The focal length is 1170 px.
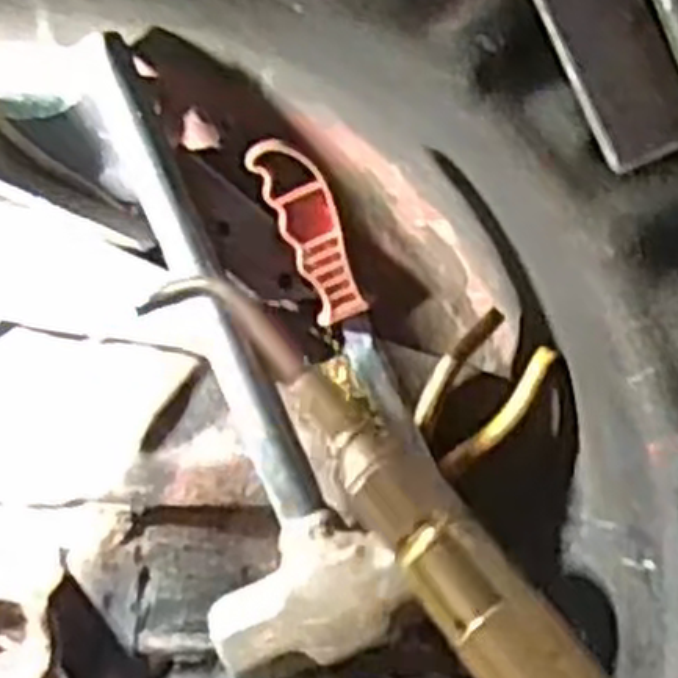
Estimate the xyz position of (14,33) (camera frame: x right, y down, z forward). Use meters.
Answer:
(-0.181, -0.170, 0.637)

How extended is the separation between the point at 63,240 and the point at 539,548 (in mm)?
301

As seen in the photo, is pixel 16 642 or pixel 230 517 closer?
pixel 16 642

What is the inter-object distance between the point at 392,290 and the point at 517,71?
0.570 ft

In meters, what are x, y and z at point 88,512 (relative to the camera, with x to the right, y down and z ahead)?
(-0.129, 0.089, 0.615)

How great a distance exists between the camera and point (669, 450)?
0.521 meters

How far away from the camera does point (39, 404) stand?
0.631 metres

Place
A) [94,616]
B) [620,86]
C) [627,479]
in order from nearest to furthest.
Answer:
1. [620,86]
2. [627,479]
3. [94,616]

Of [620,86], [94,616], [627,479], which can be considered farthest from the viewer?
[94,616]

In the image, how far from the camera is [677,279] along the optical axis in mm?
519

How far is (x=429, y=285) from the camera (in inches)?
25.48

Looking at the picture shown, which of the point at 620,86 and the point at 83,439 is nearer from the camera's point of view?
the point at 620,86

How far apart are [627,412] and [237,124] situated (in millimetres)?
268

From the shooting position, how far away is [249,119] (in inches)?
25.51

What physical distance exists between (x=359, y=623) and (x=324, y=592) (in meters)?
0.022

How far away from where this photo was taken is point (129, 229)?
62.7 centimetres

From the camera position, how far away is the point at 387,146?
62.2 centimetres

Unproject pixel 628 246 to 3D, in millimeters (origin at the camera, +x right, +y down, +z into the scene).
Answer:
(128, -41, 512)

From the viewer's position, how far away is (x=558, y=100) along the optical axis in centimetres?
51.8

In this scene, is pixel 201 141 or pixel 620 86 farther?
pixel 201 141

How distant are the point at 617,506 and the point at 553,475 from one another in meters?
0.061

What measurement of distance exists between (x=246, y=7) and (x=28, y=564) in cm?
30.6

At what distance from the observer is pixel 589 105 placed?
506 millimetres
